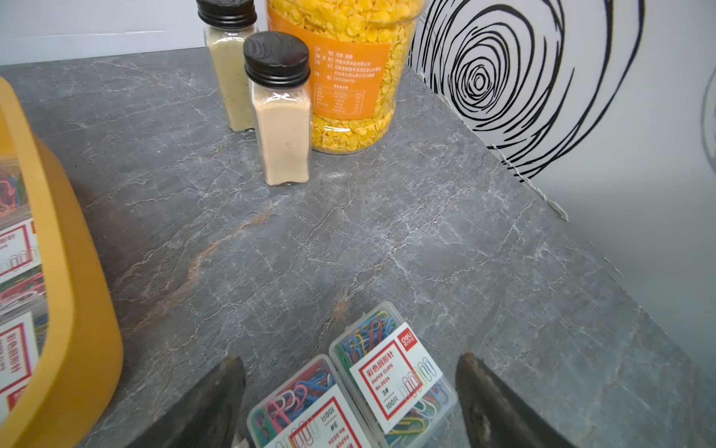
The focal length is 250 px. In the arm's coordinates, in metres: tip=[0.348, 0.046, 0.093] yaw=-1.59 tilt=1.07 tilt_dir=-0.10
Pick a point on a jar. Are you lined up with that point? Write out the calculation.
Jar: pixel (356, 34)
Going straight down, the gripper lands at: (336, 380)
Error right in the picture ≈ -0.002 m
Error up in the picture ≈ 0.192 m
Picture right, in the arm's axes = (cos(yaw), sin(yaw)) = (cos(-1.59), sin(-1.59)) = (-0.019, -1.000)
Picture up, in the arm's axes = (-sin(yaw), cos(yaw)) = (1.000, -0.019)
Move = error right × picture right + error up × picture up = -0.002 × (-0.019, -1.000) + 0.192 × (1.000, -0.019) = (0.192, -0.002) m
Target = tip + move = (0.348, 0.046) + (0.192, -0.002) = (0.540, 0.044) m
Length of the move = √(0.192² + (-0.002)²) = 0.192 m
Lined up (within 0.02 m)? 0.192 ≥ 0.02, so no
